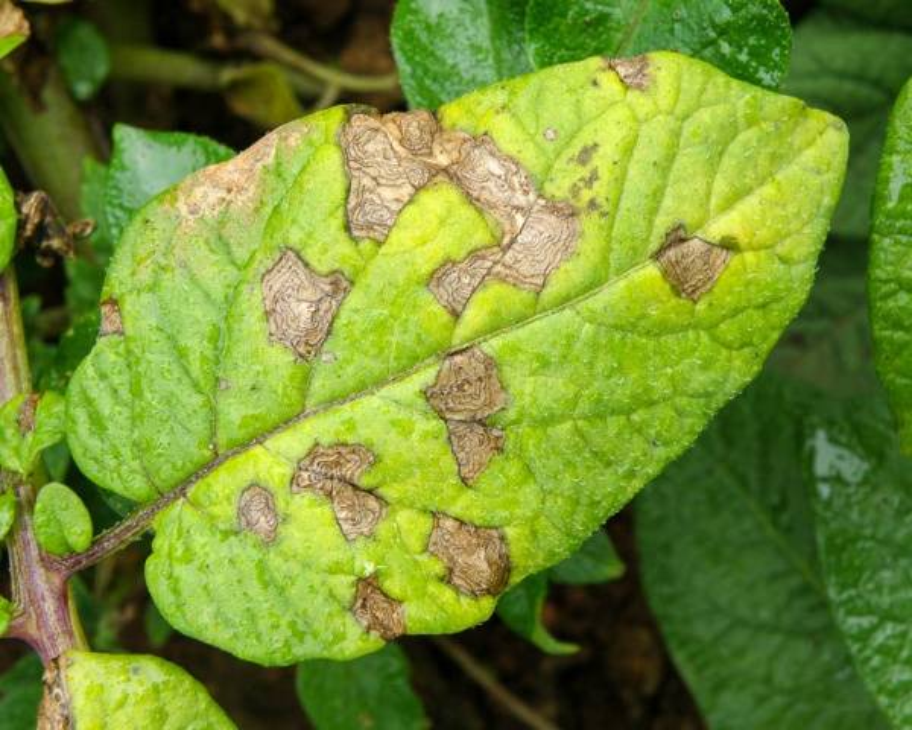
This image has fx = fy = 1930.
* **the brown spot cluster at 478,175 estimated length:** 2.3 centimetres
* **the brown spot cluster at 478,175 distance from lens:** 17.8 centimetres
* **true width of the necrotic spot on leaf at 301,303:** 0.7 centimetres
* **the necrotic spot on leaf at 301,303 distance from viewpoint:** 18.1 centimetres
* **the brown spot cluster at 478,175 measured width:** 1.5 centimetres
